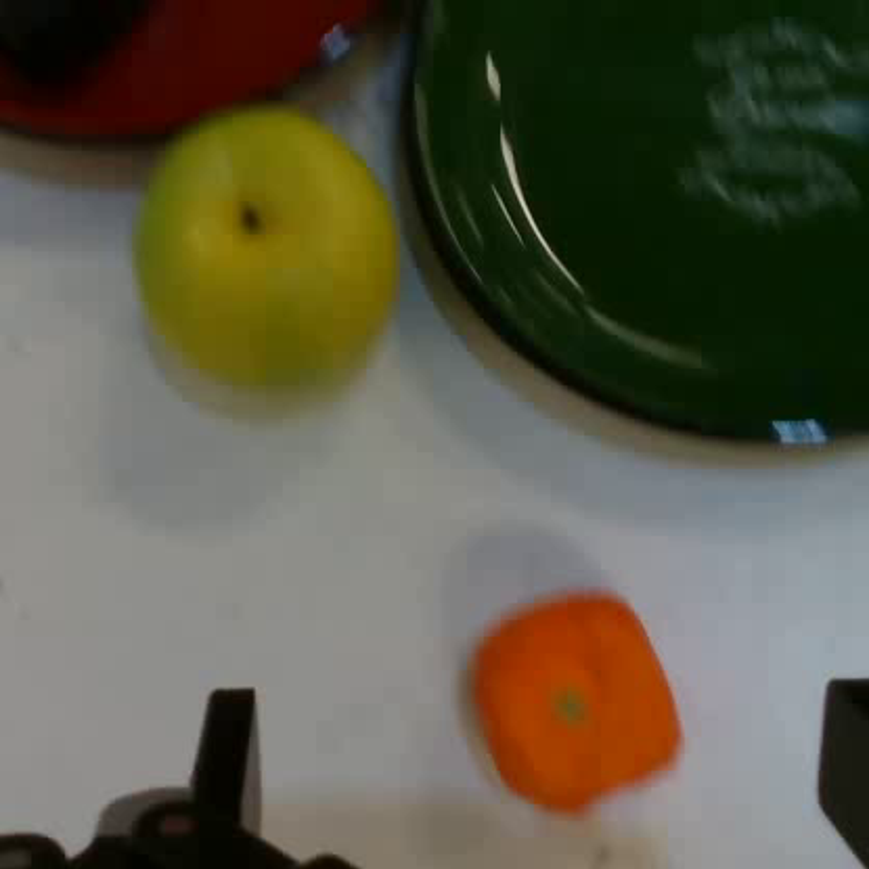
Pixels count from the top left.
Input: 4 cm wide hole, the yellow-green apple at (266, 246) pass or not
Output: no
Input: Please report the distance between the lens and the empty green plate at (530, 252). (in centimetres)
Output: 40.8 cm
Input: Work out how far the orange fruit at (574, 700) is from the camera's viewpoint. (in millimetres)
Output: 371 mm
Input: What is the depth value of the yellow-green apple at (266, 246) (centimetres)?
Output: 36.9 cm
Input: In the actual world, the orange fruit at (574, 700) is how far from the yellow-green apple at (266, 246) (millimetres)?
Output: 160 mm
